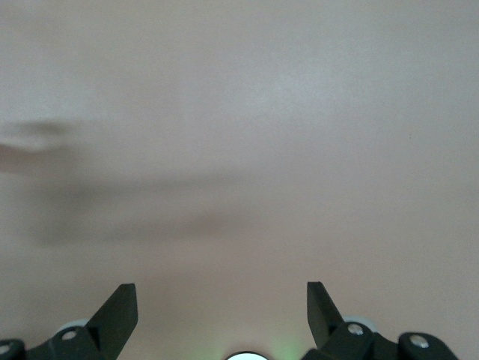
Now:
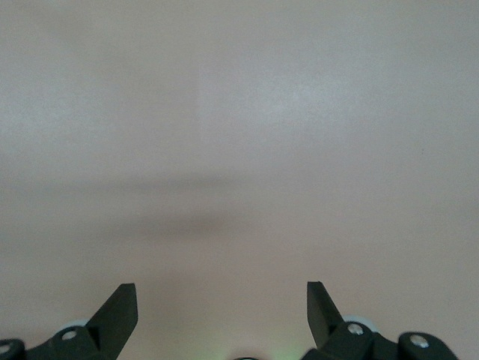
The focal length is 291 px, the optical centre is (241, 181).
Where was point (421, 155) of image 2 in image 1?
[409, 140]
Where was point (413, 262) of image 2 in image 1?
[406, 249]
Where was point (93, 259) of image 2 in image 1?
[86, 260]
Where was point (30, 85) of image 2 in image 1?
[10, 90]
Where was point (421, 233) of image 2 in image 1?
[413, 219]
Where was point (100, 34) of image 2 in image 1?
[77, 34]
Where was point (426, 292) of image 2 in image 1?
[421, 278]
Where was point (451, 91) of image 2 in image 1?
[436, 73]
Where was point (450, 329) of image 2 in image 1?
[446, 313]
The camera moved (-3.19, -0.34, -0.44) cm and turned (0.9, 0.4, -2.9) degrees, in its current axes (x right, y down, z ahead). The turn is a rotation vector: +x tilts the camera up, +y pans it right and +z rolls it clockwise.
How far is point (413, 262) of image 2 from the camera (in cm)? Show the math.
In image 1: (406, 249)
Lens distortion: small
With the camera's turn undone = (406, 249) rotated by (-0.9, -0.4, 2.9) degrees = (400, 262)
Parallax in x = 400 − 413 = -13 px
Pixels from centre = 400 − 241 = 159 px
Depth = (focal length × move right − pixels from centre × move ahead) ÷ parallax = (291 × (-3.19) − 159 × (-0.44)) ÷ (-13) = (-928.29 − (-69.96)) ÷ (-13) = -858.33 ÷ (-13) = 66.0 cm
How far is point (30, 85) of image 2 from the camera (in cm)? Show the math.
In image 1: (10, 90)
Lens distortion: small
With the camera's turn undone = (10, 90) rotated by (-0.9, -0.4, 2.9) degrees = (13, 83)
Parallax in x = 13 − 30 = -17 px
Pixels from centre = 13 − 241 = -228 px
Depth = (focal length × move right − pixels from centre × move ahead) ÷ parallax = (291 × (-3.19) − (-228) × (-0.44)) ÷ (-17) = (-928.29 − 100.32) ÷ (-17) = -1028.61 ÷ (-17) = 60.5 cm
